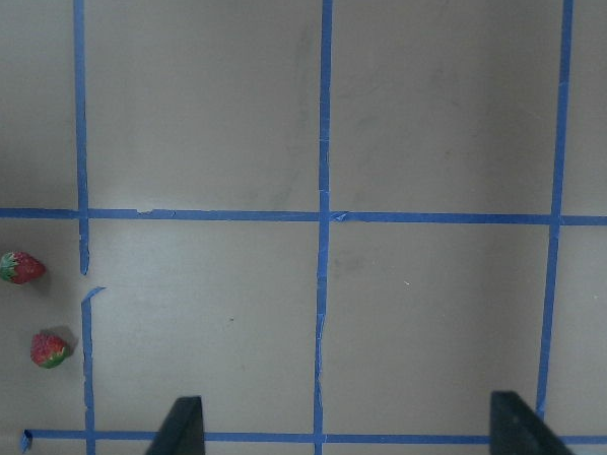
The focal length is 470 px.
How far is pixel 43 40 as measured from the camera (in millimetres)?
466

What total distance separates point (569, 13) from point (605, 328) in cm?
32.2

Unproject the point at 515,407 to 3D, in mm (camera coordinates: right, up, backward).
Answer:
(60, -51, -131)

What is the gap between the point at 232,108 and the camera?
471 millimetres

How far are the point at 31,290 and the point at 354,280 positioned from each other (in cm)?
33.4

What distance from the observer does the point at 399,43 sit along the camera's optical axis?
18.29 inches

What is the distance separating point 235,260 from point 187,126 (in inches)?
5.63

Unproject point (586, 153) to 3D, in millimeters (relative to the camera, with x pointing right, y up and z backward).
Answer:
(285, 74, -473)

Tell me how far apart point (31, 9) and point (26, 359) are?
1.160 ft

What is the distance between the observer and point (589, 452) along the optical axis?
19.75 inches

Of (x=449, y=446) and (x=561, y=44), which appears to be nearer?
(x=561, y=44)

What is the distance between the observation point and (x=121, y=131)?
47.4 centimetres

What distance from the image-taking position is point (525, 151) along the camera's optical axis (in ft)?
1.554

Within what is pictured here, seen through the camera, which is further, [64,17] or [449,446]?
[449,446]

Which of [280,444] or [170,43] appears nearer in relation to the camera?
[170,43]

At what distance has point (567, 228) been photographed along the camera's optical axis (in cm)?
48.0

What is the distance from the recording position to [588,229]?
0.480 m

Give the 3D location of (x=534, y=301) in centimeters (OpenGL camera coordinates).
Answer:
(24.1, -7.7, -48.7)

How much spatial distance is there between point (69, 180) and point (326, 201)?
0.260 metres

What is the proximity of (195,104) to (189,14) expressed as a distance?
0.085 metres

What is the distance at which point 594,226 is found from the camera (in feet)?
1.574
